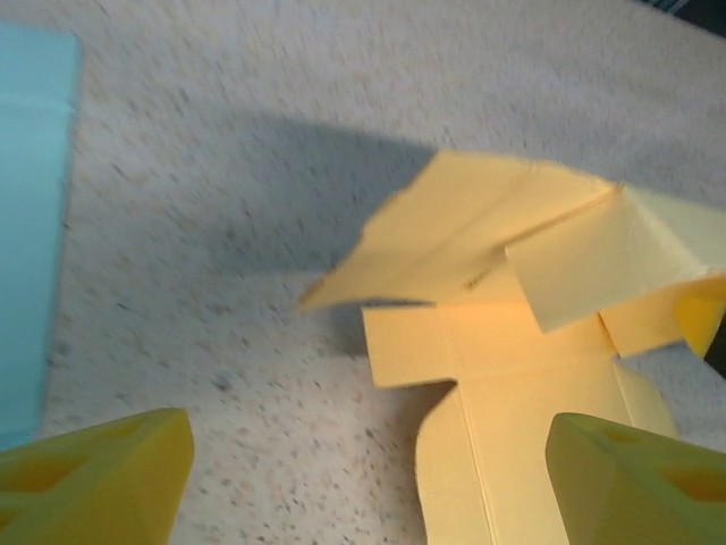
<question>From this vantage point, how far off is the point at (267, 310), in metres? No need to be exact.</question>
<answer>0.21m.</answer>
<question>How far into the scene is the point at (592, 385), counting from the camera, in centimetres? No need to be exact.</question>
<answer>27cm.</answer>
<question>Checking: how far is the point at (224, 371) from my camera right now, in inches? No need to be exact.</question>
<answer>8in.</answer>
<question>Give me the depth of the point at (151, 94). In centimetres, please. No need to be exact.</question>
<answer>23cm.</answer>
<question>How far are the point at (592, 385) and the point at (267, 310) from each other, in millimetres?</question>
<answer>203mm.</answer>
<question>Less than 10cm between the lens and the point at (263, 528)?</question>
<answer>No.</answer>
